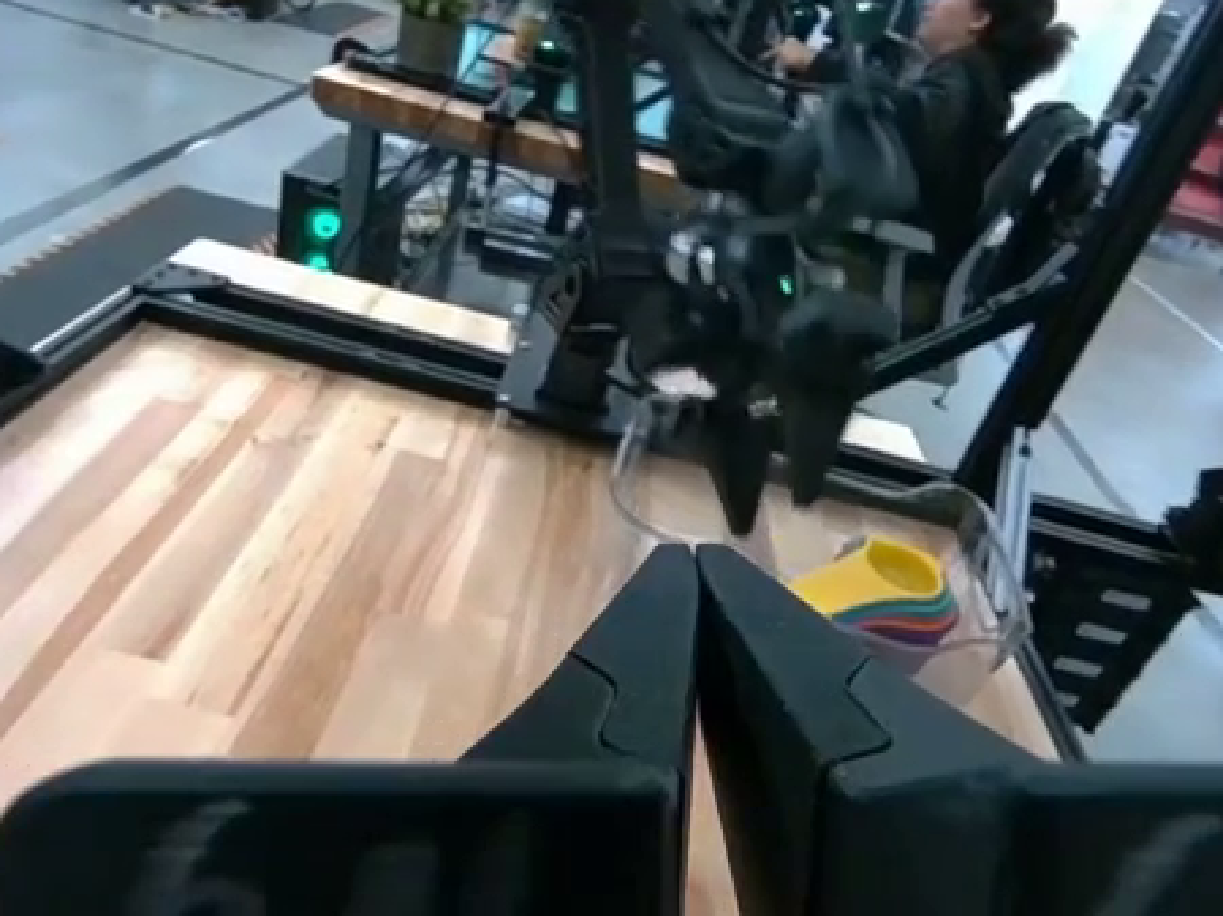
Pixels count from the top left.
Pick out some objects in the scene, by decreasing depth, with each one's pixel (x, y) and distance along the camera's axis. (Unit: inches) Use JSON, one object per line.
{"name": "wooden desk", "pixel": [351, 96], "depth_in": 66.8}
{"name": "clear plastic container", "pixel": [928, 583], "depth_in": 22.5}

